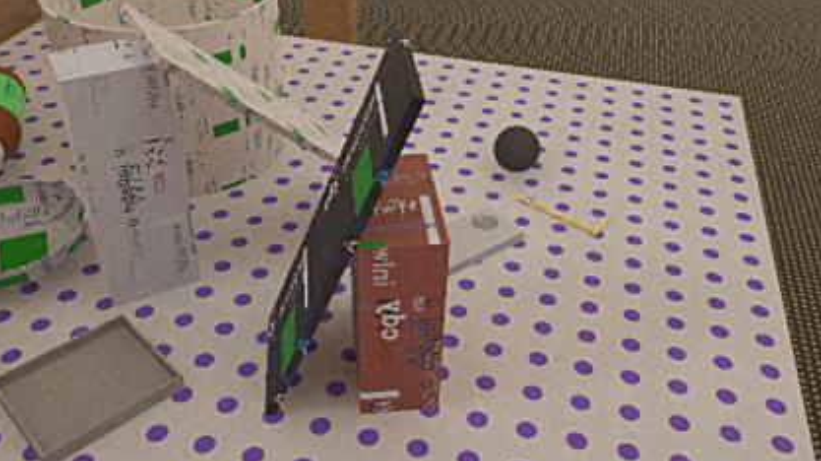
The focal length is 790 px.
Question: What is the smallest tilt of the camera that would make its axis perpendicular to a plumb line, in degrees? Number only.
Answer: 37

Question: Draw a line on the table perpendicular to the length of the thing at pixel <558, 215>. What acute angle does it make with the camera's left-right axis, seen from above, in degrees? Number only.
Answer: 51

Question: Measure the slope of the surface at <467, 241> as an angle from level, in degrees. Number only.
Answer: 0

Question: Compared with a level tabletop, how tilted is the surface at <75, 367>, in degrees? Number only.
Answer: 0

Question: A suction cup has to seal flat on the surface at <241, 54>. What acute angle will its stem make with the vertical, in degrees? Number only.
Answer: 89

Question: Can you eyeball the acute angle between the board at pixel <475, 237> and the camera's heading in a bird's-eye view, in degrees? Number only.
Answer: 52

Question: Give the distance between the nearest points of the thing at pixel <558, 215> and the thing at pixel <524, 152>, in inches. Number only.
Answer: 1

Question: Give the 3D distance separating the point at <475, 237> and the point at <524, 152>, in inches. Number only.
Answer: 4

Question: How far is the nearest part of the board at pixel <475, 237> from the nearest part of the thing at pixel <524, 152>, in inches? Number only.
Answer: 2

